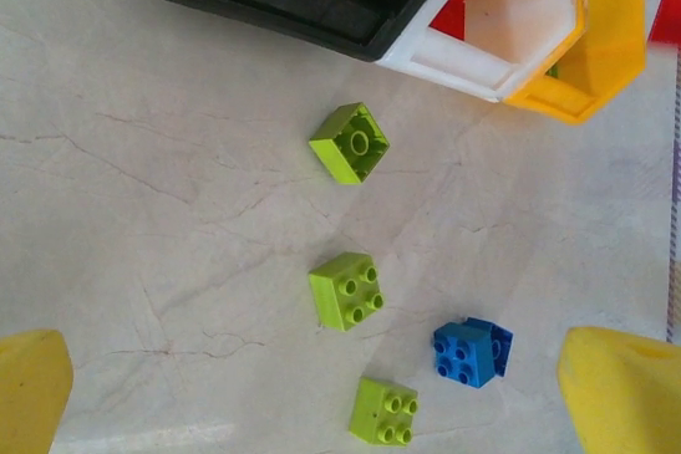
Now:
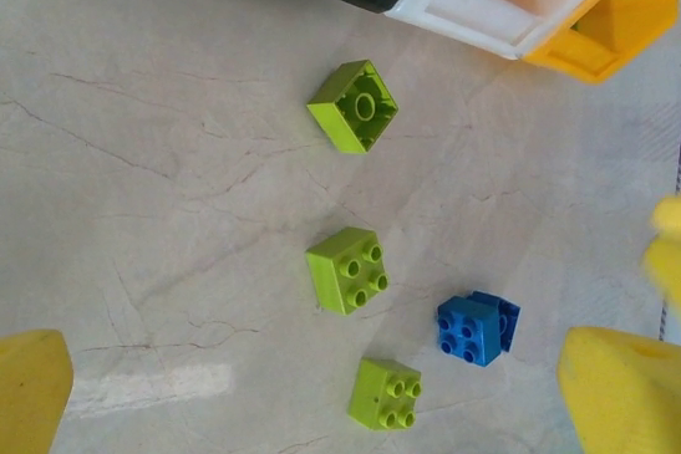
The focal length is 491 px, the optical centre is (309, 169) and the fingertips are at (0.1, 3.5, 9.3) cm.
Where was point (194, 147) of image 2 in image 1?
[210, 177]
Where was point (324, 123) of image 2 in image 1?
[323, 158]
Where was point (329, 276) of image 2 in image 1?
[329, 295]
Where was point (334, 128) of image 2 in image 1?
[332, 162]
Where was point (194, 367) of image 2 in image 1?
[207, 375]
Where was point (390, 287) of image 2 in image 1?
[386, 309]
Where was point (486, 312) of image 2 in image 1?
[478, 336]
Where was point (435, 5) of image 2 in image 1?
[419, 55]
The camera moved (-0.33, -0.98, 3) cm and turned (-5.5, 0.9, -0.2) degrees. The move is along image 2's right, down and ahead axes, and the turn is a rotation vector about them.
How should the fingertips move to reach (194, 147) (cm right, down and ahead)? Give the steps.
Match in image 1: (210, 177)
Lens distortion: small
Without the rotation = (210, 177) rotated by (5.5, -0.9, 0.2) degrees = (202, 129)
Parallax in y = 129 − 147 = -18 px
Pixels from centre = 129 − 169 = -40 px
Depth = (focal length × move down − pixels from centre × move ahead) ÷ parallax = (491 × (-0.98) − (-40) × 3) ÷ (-18) = (-481.18 − (-120)) ÷ (-18) = -361.18 ÷ (-18) = 20.1 cm
Right of the camera = (x − centre x) × depth ÷ focal length = (194 − 309) × 20.1 ÷ 491 = -4.7 cm
Down from the camera = (y − centre y) × depth ÷ focal length = (147 − 169) × 20.1 ÷ 491 = -0.9 cm
Offset = (right, down, depth) − fingertips = (-4.7, -0.9, 20.1) − (0.1, 3.5, 9.3) = (-4.8, -4.4, 10.8) cm
Is that point where the fingertips would close? no
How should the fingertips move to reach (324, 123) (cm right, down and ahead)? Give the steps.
Match in image 1: (323, 158)
Lens distortion: small, but the parallax is too slight for a reliable depth
Depth ≈ 23.4 cm
Right of the camera = (x − centre x) × depth ÷ focal length = (324 − 309) × 23.4 ÷ 491 = 0.7 cm
Down from the camera = (y − centre y) × depth ÷ focal length = (123 − 169) × 23.4 ÷ 491 = -2.2 cm
Offset = (right, down, depth) − fingertips = (0.7, -2.2, 23.4) − (0.1, 3.5, 9.3) = (0.6, -5.7, 14.1) cm
Is that point where the fingertips would close? no
